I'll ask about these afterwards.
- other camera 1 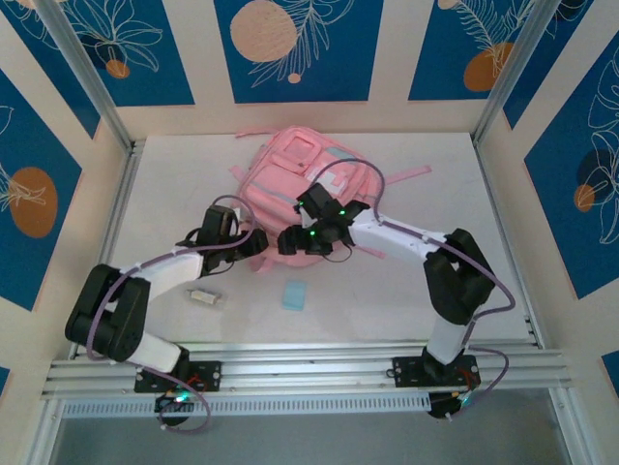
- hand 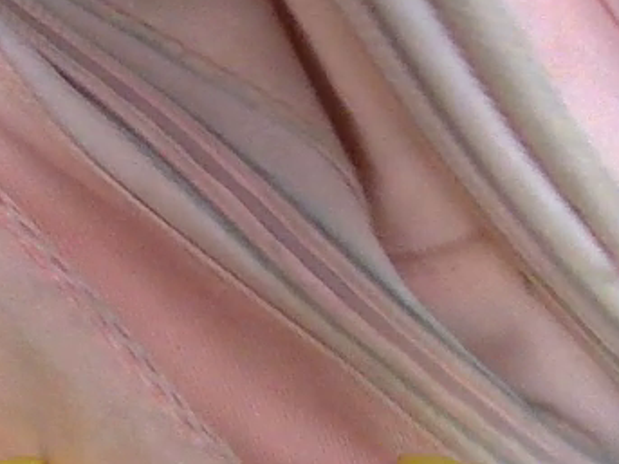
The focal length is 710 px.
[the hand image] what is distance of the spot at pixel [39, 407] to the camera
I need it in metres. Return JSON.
{"value_m": 0.091}
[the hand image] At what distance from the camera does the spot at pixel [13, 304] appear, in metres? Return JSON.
{"value_m": 0.089}
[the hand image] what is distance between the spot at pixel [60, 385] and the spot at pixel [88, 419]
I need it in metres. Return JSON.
{"value_m": 0.006}
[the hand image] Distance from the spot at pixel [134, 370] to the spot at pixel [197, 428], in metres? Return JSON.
{"value_m": 0.012}
